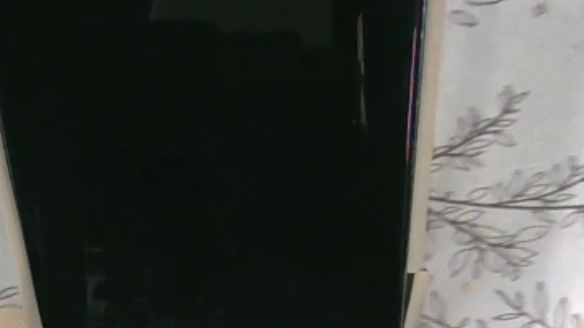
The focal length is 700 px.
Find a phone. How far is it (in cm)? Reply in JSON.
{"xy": [201, 29], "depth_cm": 11.0}
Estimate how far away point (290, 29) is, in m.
0.110
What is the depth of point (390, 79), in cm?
11.3
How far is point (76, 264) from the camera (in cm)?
12.7
